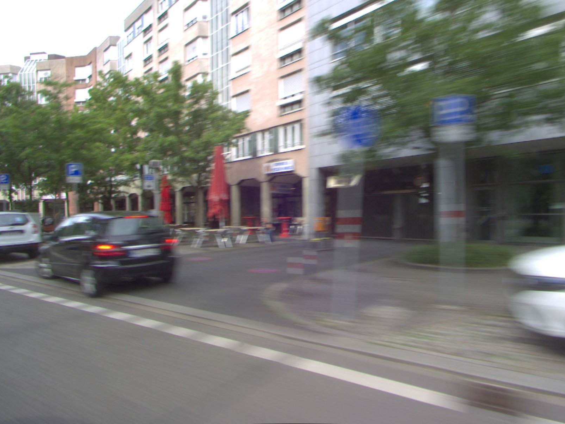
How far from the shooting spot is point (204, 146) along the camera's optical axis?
18192 millimetres

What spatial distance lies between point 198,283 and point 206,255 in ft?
16.0

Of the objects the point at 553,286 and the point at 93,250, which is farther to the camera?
the point at 93,250

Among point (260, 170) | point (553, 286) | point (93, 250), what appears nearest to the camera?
point (553, 286)

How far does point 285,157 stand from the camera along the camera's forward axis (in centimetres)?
2022

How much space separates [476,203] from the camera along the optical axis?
1584cm

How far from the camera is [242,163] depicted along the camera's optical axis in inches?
912

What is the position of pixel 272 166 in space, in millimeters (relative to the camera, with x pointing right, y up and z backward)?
(-550, 2595, -20750)

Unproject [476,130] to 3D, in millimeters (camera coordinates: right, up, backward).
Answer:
(4910, 1984, -8655)

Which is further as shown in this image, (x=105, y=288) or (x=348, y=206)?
(x=348, y=206)

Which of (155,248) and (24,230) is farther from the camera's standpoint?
(24,230)

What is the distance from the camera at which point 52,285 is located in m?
7.93

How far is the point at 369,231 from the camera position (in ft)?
72.7

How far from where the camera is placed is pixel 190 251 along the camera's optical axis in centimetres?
1365

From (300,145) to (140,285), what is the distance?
1411 centimetres

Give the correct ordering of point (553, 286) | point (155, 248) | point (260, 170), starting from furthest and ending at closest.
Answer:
point (260, 170), point (155, 248), point (553, 286)

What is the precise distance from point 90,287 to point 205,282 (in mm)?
2243

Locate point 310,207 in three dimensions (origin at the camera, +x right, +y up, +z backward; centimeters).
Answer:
(154, 24, -1851)

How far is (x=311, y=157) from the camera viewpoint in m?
18.5

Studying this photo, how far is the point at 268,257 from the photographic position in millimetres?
11912

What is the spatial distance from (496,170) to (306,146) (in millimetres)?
9196

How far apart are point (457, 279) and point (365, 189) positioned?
14.5 meters

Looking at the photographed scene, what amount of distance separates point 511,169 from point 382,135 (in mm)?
10493
